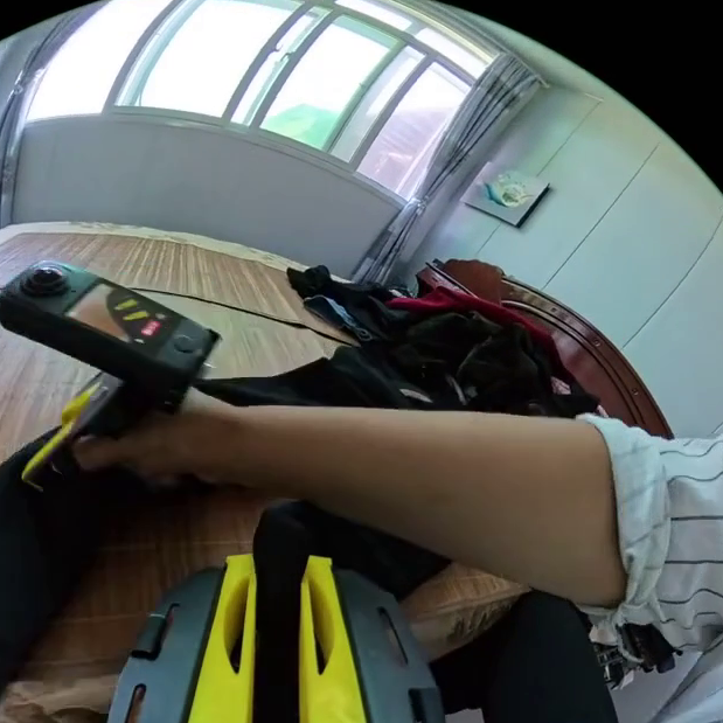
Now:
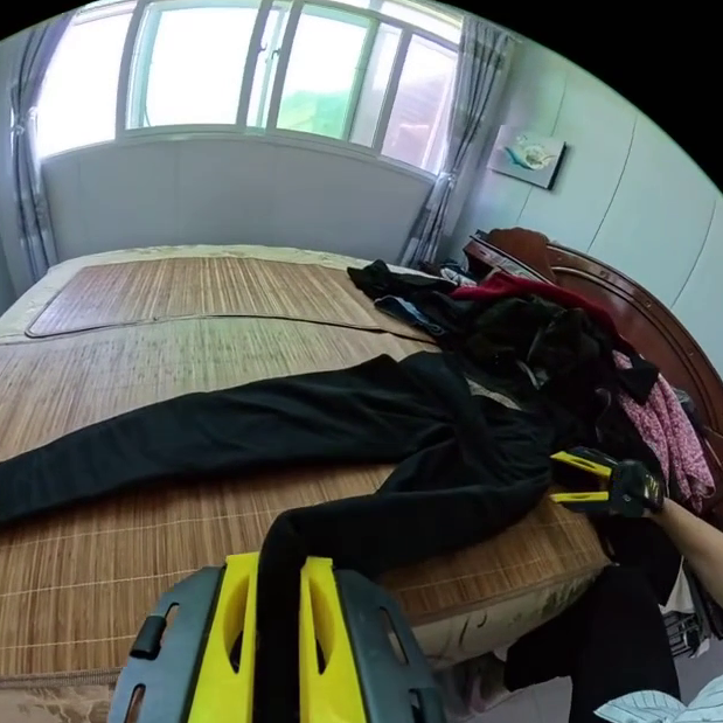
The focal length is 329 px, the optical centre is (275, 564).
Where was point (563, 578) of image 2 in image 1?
[473, 604]
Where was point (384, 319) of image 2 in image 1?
[310, 317]
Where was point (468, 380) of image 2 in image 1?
[388, 385]
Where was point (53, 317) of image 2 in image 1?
out of view
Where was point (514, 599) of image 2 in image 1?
[413, 626]
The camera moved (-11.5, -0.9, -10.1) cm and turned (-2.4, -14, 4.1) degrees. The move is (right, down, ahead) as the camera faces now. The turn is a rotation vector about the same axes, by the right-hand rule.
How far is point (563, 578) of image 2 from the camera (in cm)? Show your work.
Match in image 1: (473, 604)
Lens distortion: too large to triangulate
Estimated depth ≈ 53.2 cm
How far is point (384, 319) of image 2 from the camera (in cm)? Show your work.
Match in image 1: (310, 317)
Lens distortion: too large to triangulate
Estimated depth ≈ 92.7 cm
